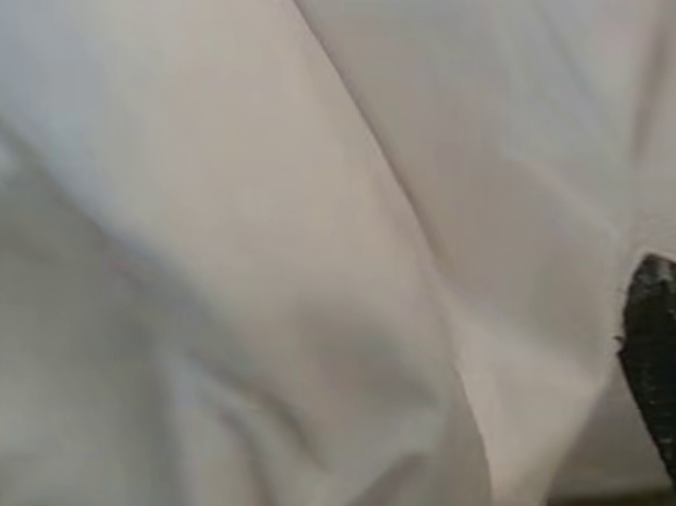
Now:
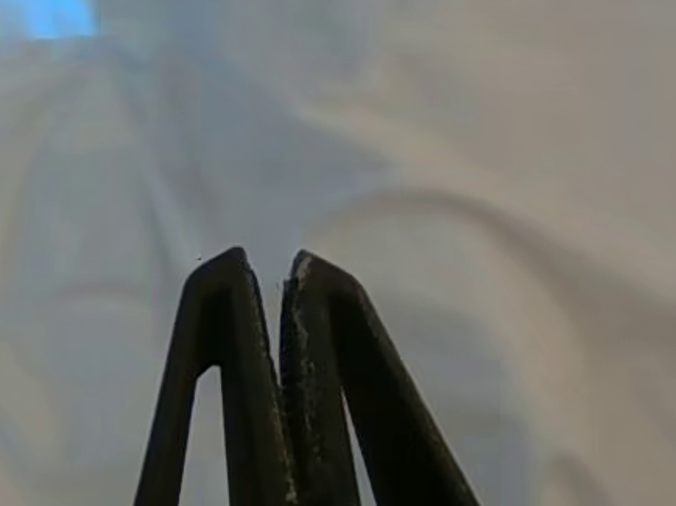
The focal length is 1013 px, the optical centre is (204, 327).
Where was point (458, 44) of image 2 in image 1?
out of view
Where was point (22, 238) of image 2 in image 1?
out of view
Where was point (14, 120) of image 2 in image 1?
out of view
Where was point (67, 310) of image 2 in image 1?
out of view
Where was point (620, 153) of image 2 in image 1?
out of view
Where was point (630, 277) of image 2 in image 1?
out of view
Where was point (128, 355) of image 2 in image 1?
out of view
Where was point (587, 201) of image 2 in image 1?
out of view
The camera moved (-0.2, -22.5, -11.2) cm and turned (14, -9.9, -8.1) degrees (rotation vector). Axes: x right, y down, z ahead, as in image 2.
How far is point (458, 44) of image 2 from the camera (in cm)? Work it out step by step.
In image 1: out of view, so can't triangulate
Estimated depth ≈ 39.0 cm
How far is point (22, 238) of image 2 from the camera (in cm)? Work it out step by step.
In image 1: out of view, so can't triangulate
Estimated depth ≈ 48.3 cm
